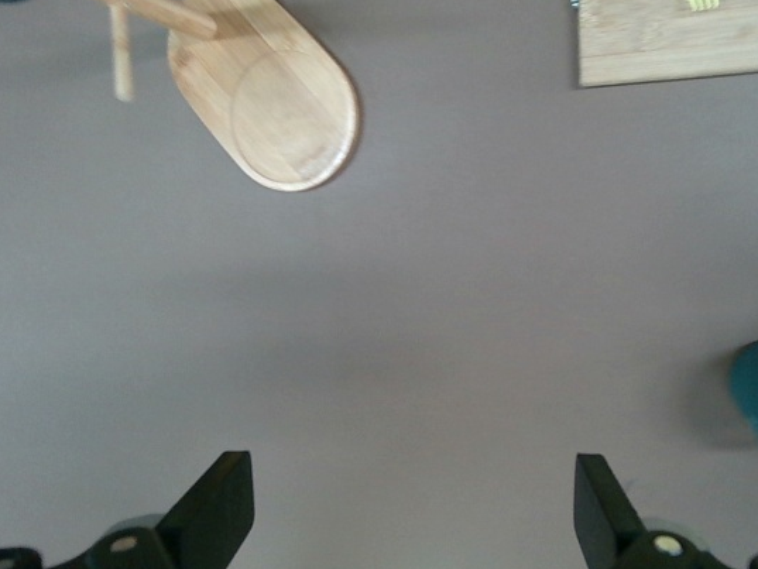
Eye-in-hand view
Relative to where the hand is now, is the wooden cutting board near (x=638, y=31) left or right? right
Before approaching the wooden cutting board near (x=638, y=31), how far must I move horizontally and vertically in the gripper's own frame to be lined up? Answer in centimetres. 15.8 right and 22.9 up
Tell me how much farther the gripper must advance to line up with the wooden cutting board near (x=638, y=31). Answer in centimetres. 28.0
